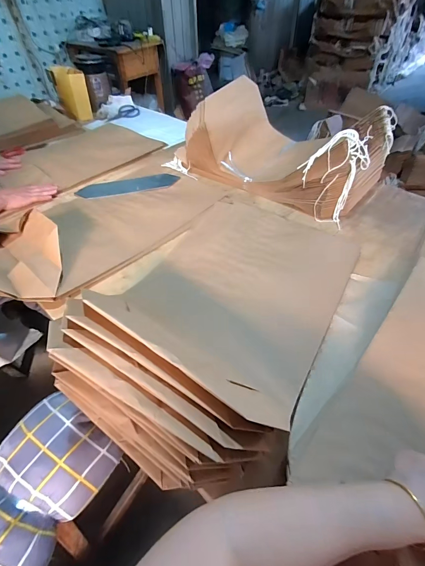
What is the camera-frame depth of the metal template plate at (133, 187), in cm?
101.5
